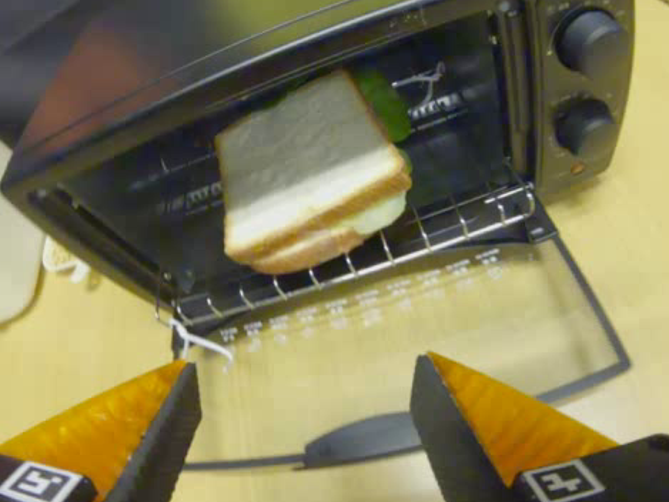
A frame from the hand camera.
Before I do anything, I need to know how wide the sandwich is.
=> 10.3 cm
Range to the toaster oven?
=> 29.3 cm
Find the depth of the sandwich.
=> 24.4 cm
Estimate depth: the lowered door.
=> 27.0 cm
